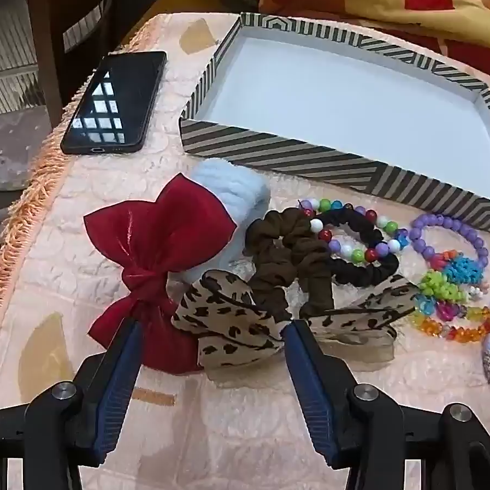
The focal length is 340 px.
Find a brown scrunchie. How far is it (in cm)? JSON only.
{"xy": [300, 254], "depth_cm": 19.4}
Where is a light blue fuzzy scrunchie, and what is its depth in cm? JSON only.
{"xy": [245, 195], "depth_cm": 19.1}
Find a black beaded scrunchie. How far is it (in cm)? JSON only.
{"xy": [373, 273], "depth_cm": 20.0}
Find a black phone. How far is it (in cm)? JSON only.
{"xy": [112, 116], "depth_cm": 27.6}
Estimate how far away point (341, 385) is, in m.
0.082
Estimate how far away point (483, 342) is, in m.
0.176
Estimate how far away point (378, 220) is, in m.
0.222
